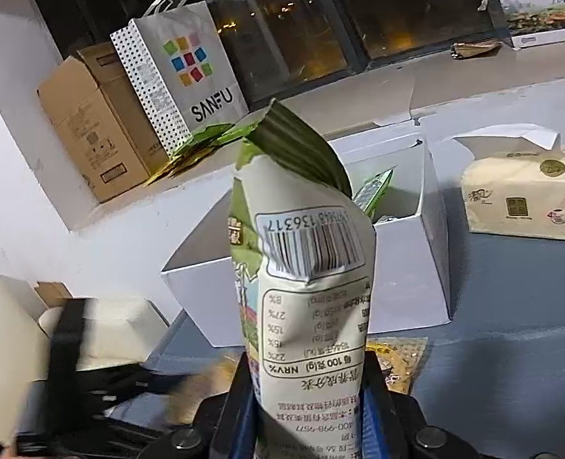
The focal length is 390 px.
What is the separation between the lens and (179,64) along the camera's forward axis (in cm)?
95.4

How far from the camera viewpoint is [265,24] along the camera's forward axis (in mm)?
1040

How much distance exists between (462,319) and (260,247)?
0.30 metres

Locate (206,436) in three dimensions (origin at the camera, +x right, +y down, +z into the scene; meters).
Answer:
(-0.017, 0.045, 0.077)

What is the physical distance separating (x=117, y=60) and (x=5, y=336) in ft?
3.13

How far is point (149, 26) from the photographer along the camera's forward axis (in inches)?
33.93

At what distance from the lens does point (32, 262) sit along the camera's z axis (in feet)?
3.82

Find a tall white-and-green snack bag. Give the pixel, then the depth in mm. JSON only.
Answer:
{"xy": [306, 333], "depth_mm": 89}

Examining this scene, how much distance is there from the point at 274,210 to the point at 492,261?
1.165ft

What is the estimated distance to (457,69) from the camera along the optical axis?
0.62 metres

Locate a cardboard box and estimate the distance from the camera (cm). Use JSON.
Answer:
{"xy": [89, 129], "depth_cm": 90.9}

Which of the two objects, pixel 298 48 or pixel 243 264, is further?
pixel 298 48

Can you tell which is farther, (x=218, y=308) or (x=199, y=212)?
(x=199, y=212)

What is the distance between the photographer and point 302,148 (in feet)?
0.32

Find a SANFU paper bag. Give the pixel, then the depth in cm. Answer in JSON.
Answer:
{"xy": [185, 71], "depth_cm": 96.7}

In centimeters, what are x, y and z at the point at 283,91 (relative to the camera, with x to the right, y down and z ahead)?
(0.1, -41.7, 113.5)

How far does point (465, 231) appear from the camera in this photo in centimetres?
42.8

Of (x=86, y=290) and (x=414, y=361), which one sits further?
(x=86, y=290)

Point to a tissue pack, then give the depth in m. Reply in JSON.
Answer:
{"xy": [525, 192], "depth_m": 0.341}

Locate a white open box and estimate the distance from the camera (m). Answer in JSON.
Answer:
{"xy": [407, 256], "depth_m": 0.302}

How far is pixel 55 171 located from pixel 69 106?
0.18 metres

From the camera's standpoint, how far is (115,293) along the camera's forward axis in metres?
1.04
